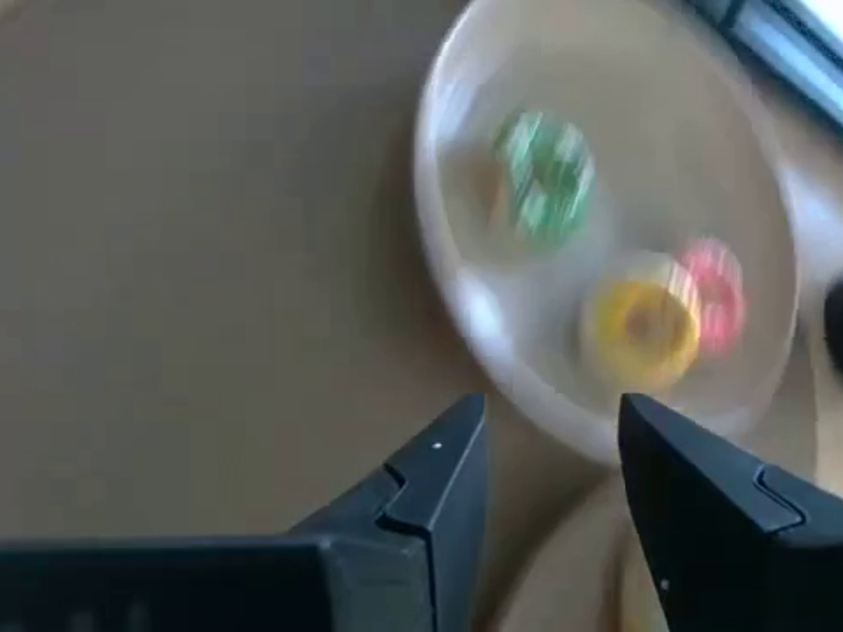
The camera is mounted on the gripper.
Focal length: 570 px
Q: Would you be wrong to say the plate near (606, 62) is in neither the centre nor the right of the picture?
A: yes
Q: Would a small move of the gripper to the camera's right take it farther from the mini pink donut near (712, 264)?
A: no
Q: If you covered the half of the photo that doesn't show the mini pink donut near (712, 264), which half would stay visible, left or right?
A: right
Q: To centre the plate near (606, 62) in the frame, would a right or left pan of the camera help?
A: right
